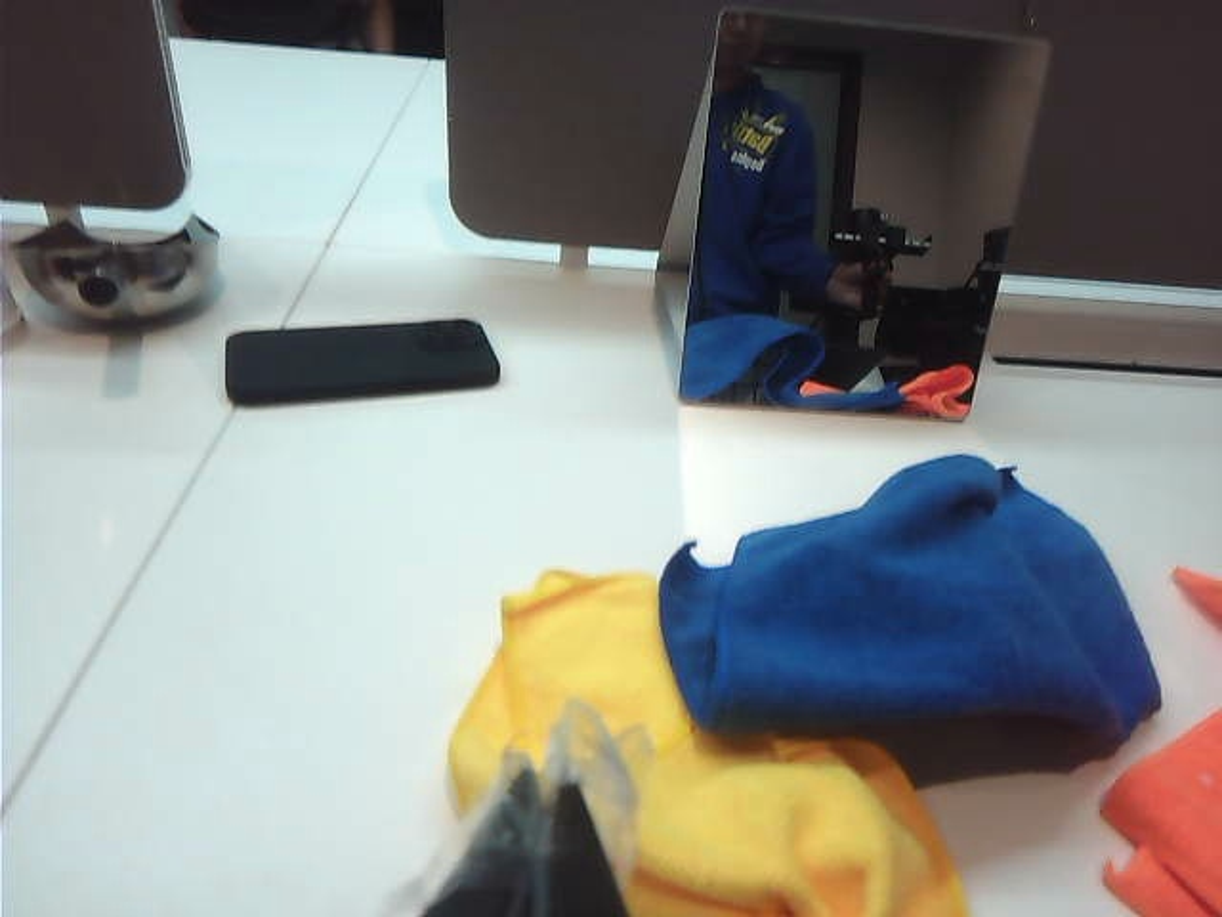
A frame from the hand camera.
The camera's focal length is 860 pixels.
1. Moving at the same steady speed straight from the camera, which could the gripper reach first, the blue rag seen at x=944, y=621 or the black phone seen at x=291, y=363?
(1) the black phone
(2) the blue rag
2
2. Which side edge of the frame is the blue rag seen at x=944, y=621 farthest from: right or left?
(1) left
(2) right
1
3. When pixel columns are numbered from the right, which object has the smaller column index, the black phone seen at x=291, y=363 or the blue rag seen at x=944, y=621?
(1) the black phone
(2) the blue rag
2
